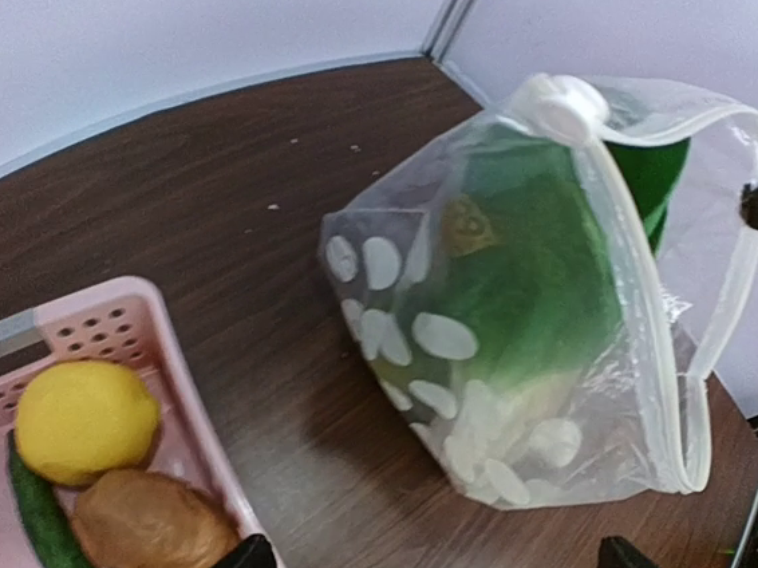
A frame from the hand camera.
Q: Sorting the image centre and the yellow fruit at (89, 414) by x descending, which comes first, the centre or the object?
A: the object B: the centre
A: B: the centre
Q: Turned upside down by a half turn, would the image show the pink basket at (115, 320) in its left half?
A: no B: yes
A: A: no
